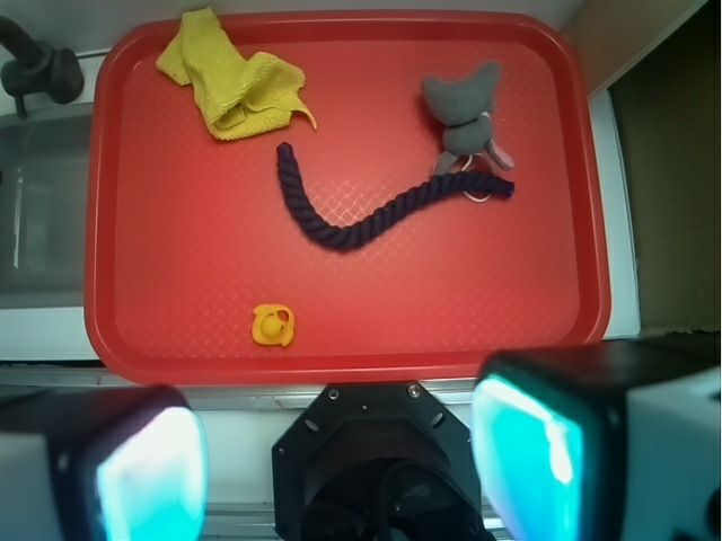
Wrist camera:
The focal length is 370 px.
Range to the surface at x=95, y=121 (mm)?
about 287 mm
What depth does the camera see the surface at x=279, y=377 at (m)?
about 0.273 m
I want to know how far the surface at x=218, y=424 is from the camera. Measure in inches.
about 11.3 in
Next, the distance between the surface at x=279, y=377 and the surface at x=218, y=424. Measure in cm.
about 6.7 cm
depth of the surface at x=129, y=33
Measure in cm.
about 29.7 cm
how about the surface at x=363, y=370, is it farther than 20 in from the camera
no
